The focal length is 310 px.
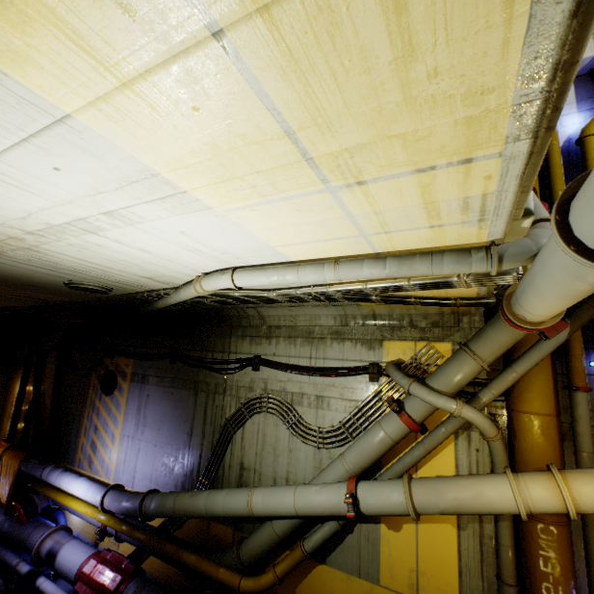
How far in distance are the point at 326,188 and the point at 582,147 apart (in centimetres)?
648

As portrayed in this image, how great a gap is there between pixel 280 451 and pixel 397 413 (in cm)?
313

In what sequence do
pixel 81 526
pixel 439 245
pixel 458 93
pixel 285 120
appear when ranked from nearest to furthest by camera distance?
pixel 458 93, pixel 285 120, pixel 439 245, pixel 81 526

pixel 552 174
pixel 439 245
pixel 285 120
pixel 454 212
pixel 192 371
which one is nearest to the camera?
pixel 285 120

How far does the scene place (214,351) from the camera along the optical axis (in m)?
8.62

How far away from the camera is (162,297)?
6475mm

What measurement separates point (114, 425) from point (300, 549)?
727 cm

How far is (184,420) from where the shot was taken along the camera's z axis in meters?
8.61

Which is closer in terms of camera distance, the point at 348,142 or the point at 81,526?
the point at 348,142

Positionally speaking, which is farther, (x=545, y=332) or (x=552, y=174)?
(x=552, y=174)

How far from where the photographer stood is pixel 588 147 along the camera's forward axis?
5.57 metres

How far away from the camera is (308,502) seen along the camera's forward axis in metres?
5.36

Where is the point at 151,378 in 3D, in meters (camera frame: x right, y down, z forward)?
(-4.47, 2.52, 9.55)

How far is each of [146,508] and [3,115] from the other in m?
8.03

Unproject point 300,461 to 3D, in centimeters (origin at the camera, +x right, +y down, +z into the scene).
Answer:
(9, 365, 683)

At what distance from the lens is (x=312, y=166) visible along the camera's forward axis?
1.97 m

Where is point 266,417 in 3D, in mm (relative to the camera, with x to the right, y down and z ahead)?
(-741, 2907, 7448)

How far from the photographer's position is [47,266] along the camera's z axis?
5.06m

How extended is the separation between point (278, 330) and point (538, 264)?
19.5 feet

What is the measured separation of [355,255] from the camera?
3548 millimetres

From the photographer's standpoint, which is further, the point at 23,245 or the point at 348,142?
the point at 23,245

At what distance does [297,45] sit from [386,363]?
5.72 metres

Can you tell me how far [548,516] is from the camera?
15.1ft
